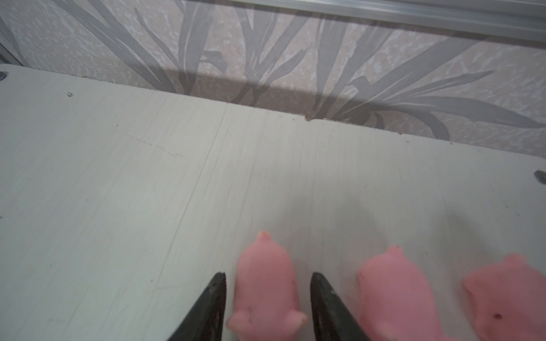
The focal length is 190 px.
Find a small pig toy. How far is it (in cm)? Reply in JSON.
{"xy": [268, 317], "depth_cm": 7.7}
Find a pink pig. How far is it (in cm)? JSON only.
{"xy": [397, 314], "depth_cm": 7.9}
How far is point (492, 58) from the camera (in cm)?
25.6
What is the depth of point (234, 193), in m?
0.131
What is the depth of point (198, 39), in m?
0.320
